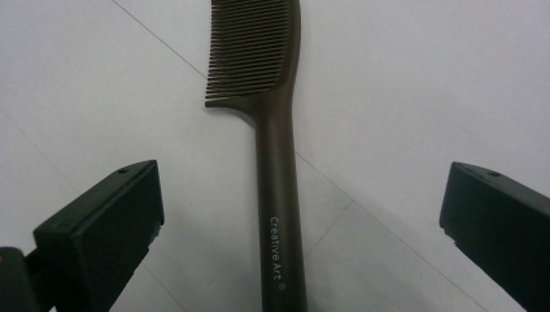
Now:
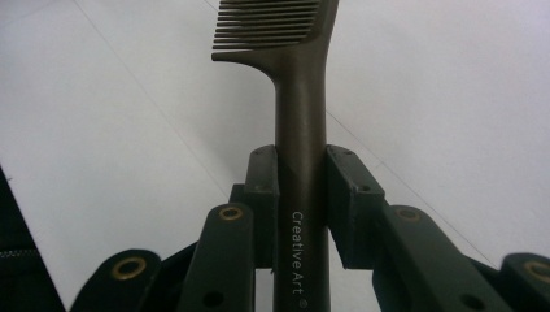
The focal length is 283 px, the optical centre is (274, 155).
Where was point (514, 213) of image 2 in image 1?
hidden
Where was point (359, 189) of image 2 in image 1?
on the gripper
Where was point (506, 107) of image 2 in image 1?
[516, 92]
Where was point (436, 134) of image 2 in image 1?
[423, 147]
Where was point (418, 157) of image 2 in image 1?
[401, 185]
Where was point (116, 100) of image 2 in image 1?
out of view
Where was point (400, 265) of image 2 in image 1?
on the gripper
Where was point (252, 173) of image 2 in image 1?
on the gripper
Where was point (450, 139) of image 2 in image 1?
[443, 152]
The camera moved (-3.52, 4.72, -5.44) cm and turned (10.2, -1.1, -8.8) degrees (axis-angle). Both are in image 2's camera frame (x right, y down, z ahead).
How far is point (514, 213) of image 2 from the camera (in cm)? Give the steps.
Same point in image 1: hidden, so can't triangulate
Depth ≈ 17.0 cm
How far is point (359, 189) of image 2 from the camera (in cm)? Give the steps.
Same point in image 1: it moves with the camera, so can't triangulate
Depth ≈ 7.3 cm
